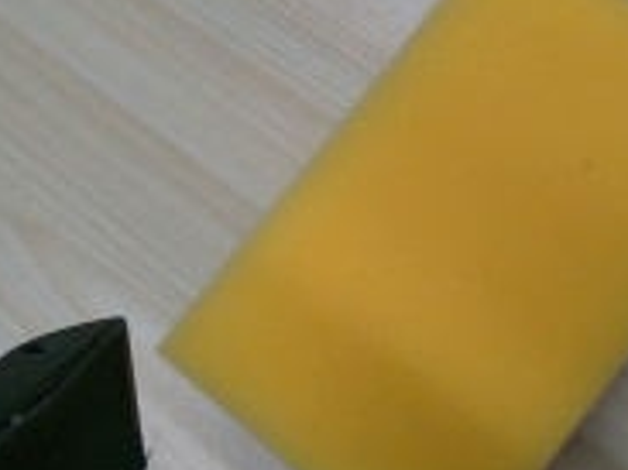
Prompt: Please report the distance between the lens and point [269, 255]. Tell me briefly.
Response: 14.2 cm, roughly.

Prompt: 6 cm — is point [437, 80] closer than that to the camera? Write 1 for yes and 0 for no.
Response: 0

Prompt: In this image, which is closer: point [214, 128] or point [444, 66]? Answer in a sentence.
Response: That would be point [444, 66].

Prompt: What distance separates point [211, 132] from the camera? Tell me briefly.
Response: Somewhere near 19.3 cm.

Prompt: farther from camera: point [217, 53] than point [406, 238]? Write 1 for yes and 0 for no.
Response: 1

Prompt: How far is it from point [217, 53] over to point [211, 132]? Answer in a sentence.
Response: I get 2.2 cm.

